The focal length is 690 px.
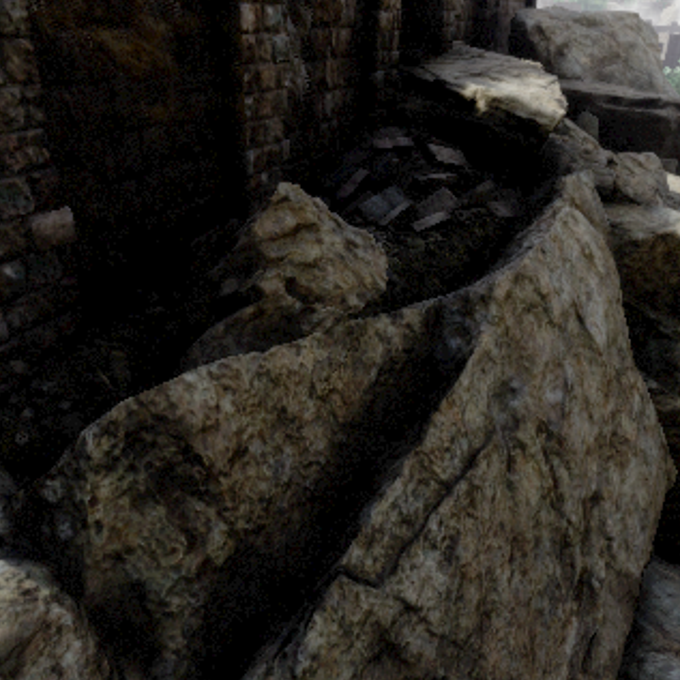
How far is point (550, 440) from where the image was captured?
9.12m

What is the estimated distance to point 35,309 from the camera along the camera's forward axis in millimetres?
6665

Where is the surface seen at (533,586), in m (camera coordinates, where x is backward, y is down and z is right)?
(-8.27, 3.16, 2.47)

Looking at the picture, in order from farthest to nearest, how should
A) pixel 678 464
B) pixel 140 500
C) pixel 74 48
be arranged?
pixel 678 464
pixel 74 48
pixel 140 500

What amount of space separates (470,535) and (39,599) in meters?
4.48

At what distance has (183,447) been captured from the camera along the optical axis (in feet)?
18.9

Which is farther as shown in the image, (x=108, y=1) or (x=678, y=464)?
(x=678, y=464)

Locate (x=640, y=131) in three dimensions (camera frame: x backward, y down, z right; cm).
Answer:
(-2150, -602, 903)

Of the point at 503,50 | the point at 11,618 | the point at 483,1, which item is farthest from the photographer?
the point at 503,50

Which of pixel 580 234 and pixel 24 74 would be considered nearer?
pixel 24 74

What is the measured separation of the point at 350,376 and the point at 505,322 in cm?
255

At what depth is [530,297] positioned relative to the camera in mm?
9643

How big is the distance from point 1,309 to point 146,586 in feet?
9.09

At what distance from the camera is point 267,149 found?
33.9 feet

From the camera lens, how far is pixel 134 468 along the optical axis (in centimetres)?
555

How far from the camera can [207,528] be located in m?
5.72

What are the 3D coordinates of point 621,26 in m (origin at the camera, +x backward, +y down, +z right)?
(-24.53, -10.12, 9.40)

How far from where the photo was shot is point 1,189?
20.3 ft

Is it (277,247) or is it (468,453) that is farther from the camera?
(468,453)

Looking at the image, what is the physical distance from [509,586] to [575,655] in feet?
6.58

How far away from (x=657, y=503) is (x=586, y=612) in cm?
356

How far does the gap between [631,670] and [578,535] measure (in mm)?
3008

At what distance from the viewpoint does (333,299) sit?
780 cm
